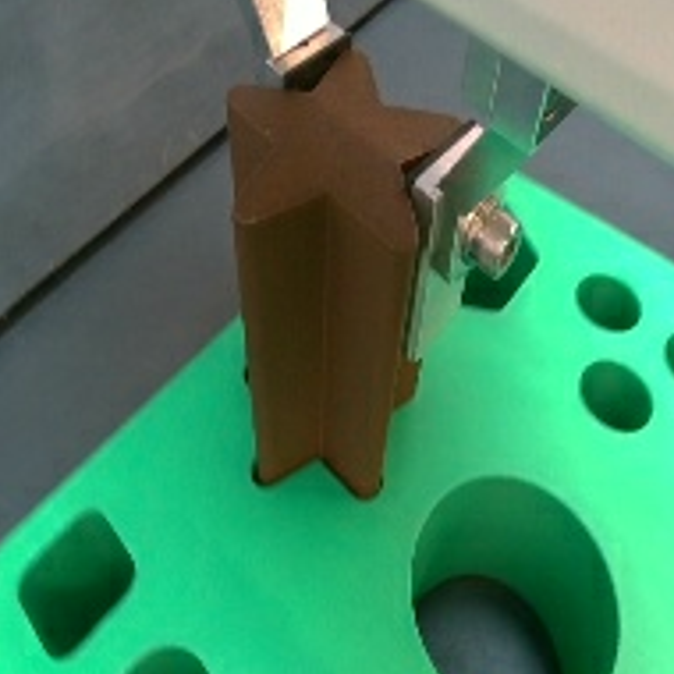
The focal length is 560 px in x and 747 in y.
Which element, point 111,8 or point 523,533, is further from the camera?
point 111,8

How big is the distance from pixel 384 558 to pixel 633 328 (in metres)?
0.11

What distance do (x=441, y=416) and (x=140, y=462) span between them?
0.09 metres

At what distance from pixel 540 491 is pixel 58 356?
0.684ft

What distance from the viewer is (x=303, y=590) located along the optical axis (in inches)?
5.59

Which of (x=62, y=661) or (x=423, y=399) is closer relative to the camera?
(x=62, y=661)

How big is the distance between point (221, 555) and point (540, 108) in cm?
11.1

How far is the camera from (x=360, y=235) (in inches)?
4.39

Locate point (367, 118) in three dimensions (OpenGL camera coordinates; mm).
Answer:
(7, 38, -131)

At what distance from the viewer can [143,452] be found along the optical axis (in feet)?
0.54

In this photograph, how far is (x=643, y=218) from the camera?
0.29m

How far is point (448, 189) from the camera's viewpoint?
0.367ft

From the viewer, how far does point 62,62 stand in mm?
278

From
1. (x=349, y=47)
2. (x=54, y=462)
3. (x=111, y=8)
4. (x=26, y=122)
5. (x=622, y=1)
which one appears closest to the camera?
(x=622, y=1)

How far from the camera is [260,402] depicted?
13.8cm

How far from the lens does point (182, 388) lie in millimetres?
177

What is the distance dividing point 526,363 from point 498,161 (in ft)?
0.27

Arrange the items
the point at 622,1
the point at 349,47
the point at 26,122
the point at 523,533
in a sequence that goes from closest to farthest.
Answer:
1. the point at 622,1
2. the point at 349,47
3. the point at 523,533
4. the point at 26,122

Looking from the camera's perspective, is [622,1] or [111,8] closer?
[622,1]

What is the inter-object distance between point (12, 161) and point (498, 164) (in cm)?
24.2

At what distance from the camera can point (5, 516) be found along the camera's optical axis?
20.9cm

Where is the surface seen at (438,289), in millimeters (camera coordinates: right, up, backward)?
(23, 8, -125)

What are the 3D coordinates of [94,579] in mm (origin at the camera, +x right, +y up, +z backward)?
(-74, -56, -165)
